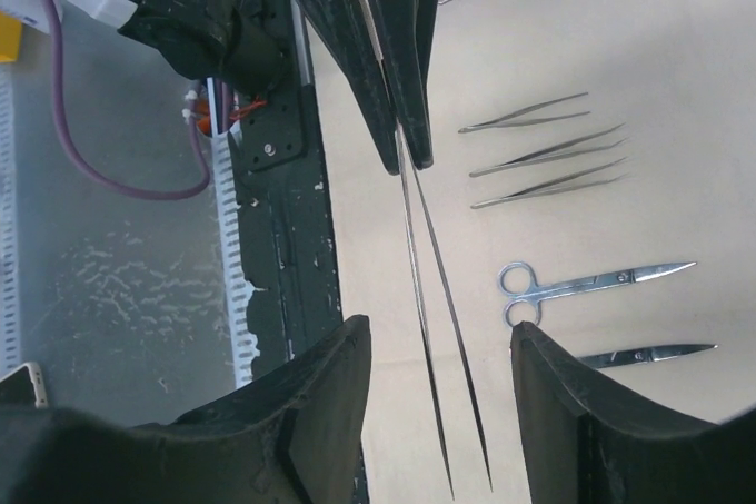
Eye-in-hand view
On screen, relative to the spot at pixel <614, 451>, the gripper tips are higher.
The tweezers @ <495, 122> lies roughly 27 centimeters from the fingertips.
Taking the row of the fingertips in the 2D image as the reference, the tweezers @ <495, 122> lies above it.
